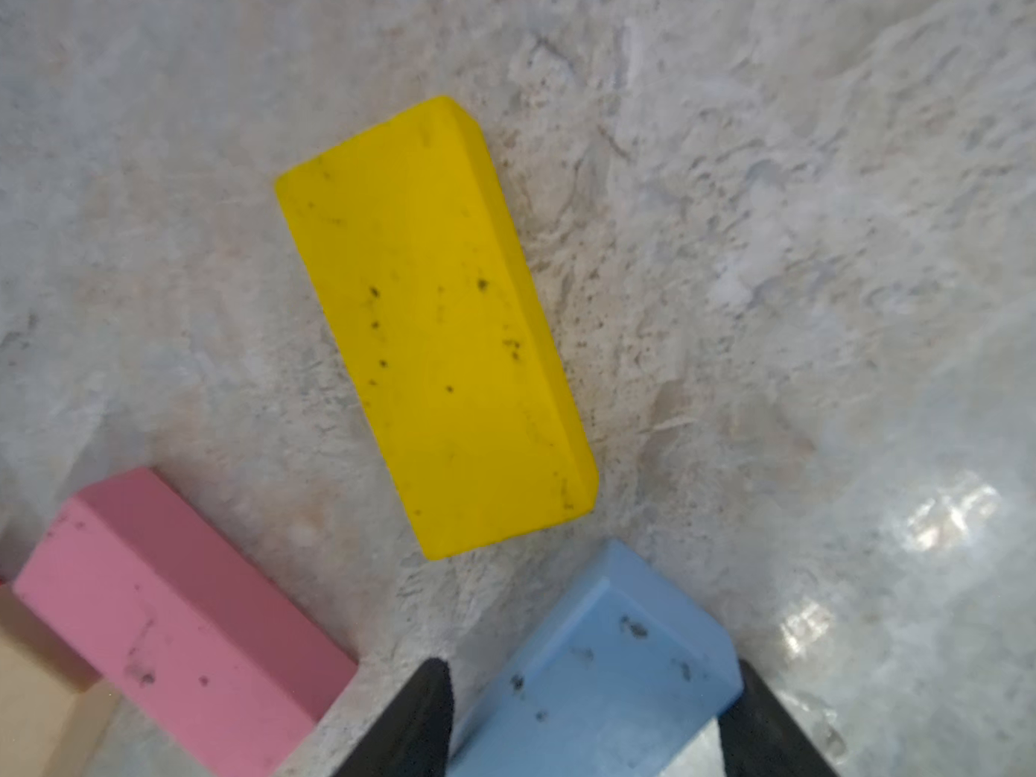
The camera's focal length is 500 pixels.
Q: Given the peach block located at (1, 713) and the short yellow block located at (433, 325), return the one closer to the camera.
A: The short yellow block
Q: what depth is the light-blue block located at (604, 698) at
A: About 8.2 cm
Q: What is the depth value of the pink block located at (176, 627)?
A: About 9.4 cm
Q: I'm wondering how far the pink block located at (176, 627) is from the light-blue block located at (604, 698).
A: About 8.2 cm
